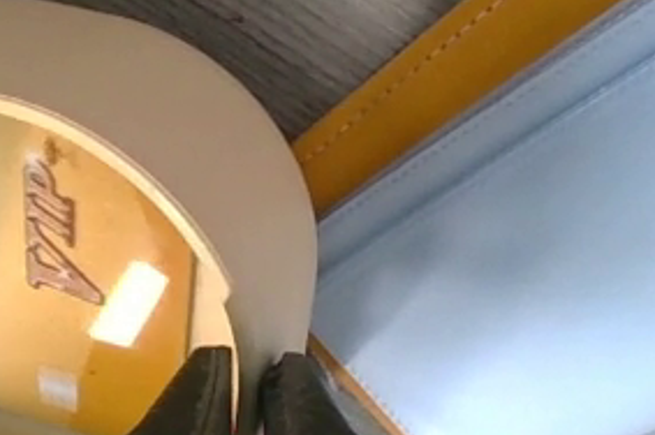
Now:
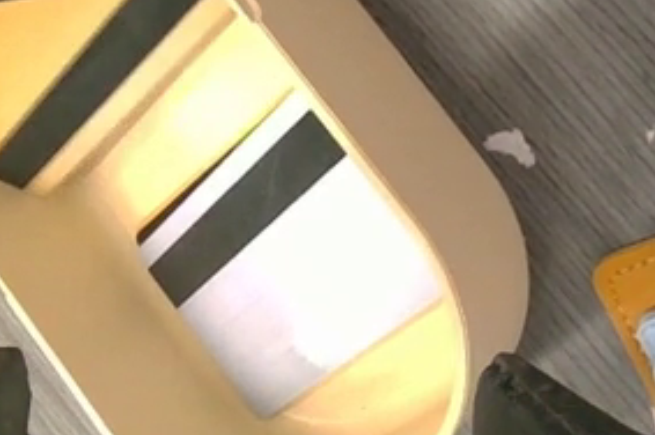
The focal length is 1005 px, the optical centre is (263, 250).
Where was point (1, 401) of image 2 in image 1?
on the gripper
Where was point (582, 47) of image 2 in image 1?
[101, 5]
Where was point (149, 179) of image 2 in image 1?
out of view
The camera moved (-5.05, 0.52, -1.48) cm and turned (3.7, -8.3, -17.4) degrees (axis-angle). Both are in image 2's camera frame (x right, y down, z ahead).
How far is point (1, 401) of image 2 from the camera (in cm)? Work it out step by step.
Same point in image 1: it moves with the camera, so can't triangulate
Depth by eye ≈ 13.6 cm
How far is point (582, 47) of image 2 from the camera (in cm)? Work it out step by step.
Same point in image 1: (101, 5)
Lens distortion: small
With the camera's turn undone = (101, 5) rotated by (-3.7, 8.3, 17.4) degrees = (316, 59)
Disparity in x = 316 - 582 = -266 px
Pixels from centre = 316 - 263 = 53 px
Depth = (focal length * move right - pixels from centre * move ahead) / disparity = (1005 * (-5.05) - 53 * (-1.48)) / (-266) = (-5075.25 - (-78.44)) / (-266) = -4996.81 / (-266) = 18.8 cm
